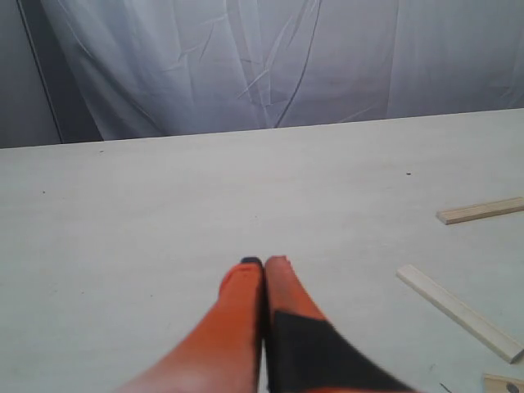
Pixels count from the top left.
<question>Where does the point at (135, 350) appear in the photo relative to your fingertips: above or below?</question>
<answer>below</answer>
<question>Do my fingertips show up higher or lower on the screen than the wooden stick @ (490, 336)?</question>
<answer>higher</answer>
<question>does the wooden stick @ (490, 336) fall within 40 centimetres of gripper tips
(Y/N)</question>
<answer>Y</answer>
